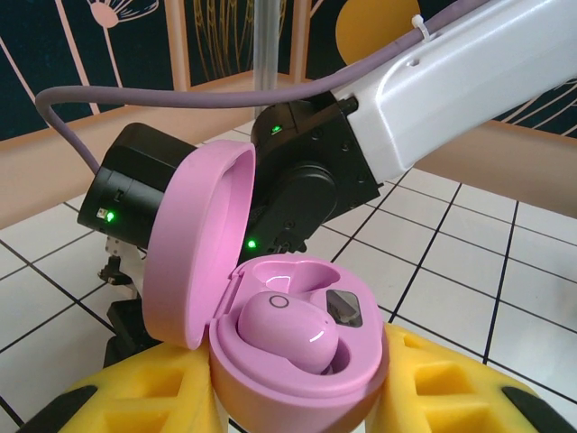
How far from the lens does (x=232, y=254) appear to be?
0.367 ft

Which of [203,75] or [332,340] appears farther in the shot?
[203,75]

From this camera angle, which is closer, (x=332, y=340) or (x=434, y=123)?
(x=332, y=340)

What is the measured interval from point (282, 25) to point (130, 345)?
782 millimetres

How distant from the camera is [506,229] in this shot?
569 millimetres

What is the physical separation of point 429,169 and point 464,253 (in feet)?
1.019

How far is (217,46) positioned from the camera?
2.390 feet

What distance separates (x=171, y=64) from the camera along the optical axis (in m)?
0.648

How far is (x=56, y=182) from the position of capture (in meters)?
0.540

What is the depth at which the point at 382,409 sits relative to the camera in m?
0.068

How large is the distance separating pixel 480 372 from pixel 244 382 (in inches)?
1.80

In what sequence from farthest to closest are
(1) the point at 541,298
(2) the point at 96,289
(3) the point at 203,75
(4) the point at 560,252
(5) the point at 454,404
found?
1. (3) the point at 203,75
2. (4) the point at 560,252
3. (1) the point at 541,298
4. (2) the point at 96,289
5. (5) the point at 454,404

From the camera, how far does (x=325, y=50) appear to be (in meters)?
0.783

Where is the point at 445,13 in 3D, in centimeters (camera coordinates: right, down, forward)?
(8.4, -10.9, 18.7)

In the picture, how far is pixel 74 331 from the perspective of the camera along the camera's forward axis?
0.365 meters

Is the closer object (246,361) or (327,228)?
(246,361)

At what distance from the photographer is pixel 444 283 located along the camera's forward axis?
1.505 ft

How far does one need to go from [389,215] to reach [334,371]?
53.1cm

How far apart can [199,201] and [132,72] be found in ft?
2.031

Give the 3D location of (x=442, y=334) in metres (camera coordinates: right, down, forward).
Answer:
(0.172, 0.128, 0.393)

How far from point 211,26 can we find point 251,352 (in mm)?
757

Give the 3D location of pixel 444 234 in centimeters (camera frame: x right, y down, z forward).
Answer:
(24.2, 2.5, 54.7)

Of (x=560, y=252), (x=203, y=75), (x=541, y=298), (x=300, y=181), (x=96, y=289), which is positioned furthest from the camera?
(x=203, y=75)
